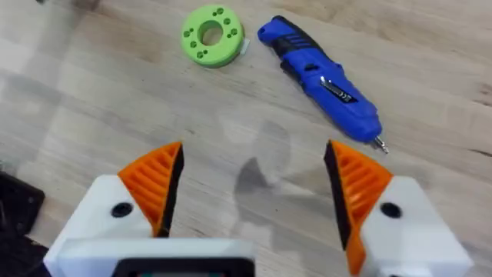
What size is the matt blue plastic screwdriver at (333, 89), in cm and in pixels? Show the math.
Real size ≈ 20.2 cm
Edge pixels: (268, 22), (379, 137)
Size in pixels = √((379 - 268)² + (137 - 22)²) = 160 px
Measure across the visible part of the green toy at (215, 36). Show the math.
Real size ≈ 9.0 cm
Edge pixels: (181, 36), (243, 36)
Size in pixels = 243 - 181 = 62 px
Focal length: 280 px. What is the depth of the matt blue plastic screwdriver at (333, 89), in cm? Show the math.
Depth = focal length · real size / size in pixels = 280 · 20.2 / 160 = 35.4 cm
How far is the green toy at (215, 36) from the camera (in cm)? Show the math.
Depth = focal length · real size / size in pixels = 280 · 9.0 / 62 = 40.6 cm
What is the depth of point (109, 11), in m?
0.447
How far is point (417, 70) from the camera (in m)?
0.369
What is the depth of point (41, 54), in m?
0.458
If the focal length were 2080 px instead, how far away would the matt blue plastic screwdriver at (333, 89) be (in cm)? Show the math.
Depth = focal length · real size / size in pixels = 2080 · 20.2 / 160 = 262.6 cm
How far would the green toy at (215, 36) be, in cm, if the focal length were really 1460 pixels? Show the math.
Depth = focal length · real size / size in pixels = 1460 · 9.0 / 62 = 211.9 cm
